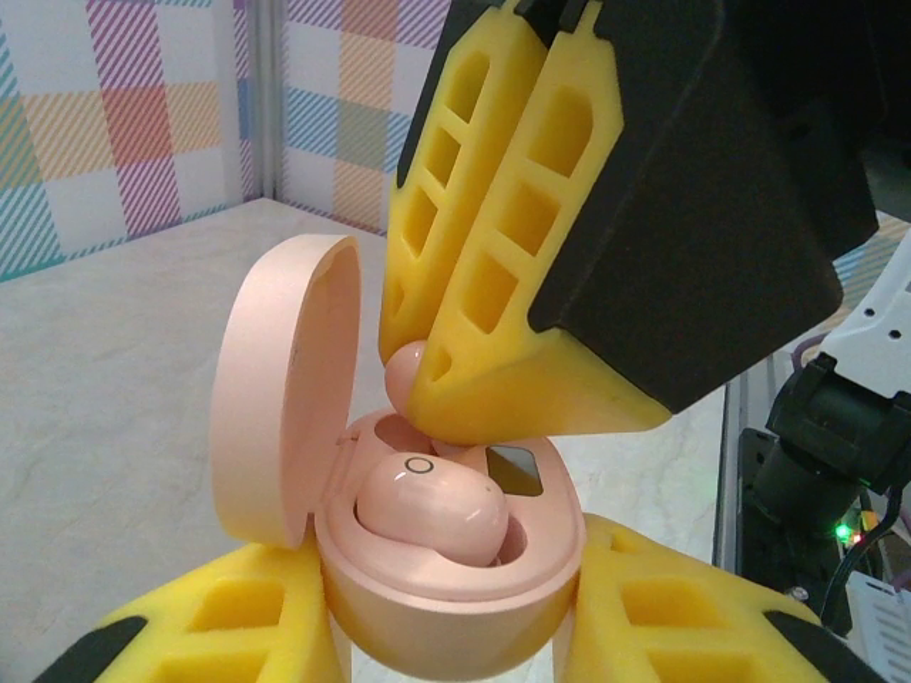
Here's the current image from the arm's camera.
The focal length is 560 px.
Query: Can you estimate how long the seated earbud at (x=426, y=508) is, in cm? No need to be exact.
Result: The span of the seated earbud at (x=426, y=508) along its longest direction is 2 centimeters.
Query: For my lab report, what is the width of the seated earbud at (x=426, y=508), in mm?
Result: Measured across, the seated earbud at (x=426, y=508) comes to 12 millimeters.
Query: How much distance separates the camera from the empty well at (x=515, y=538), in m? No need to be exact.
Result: The distance between the lens and the empty well at (x=515, y=538) is 0.08 meters.
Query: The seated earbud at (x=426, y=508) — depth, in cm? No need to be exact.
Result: The z-distance from the camera to the seated earbud at (x=426, y=508) is 7 centimeters.
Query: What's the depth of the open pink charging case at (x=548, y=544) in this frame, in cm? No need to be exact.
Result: The open pink charging case at (x=548, y=544) sits 7 centimeters from the camera.
